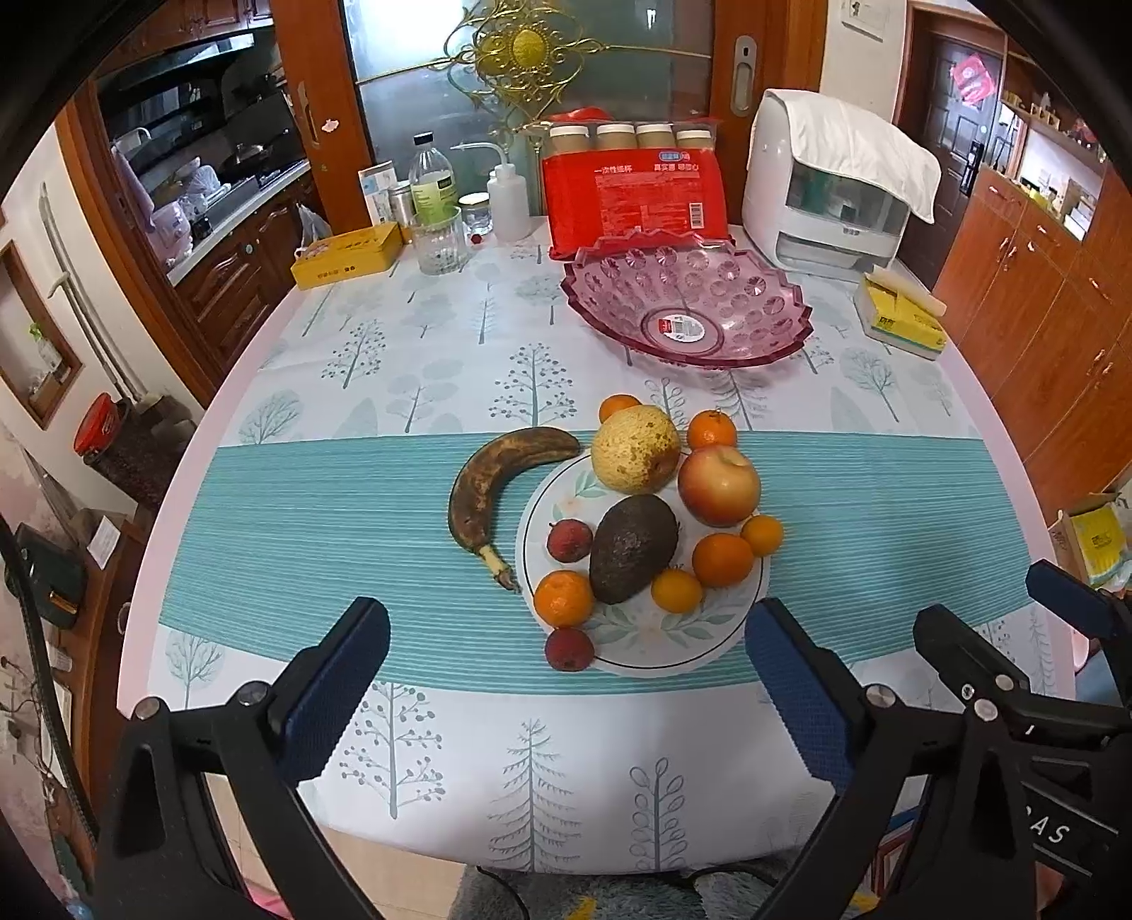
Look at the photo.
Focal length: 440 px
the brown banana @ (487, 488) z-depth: 0.342 m
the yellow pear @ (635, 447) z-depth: 0.314 m
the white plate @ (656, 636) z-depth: 0.296 m
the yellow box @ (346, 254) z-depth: 0.573 m
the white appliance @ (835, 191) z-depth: 0.433 m
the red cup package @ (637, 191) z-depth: 0.508 m
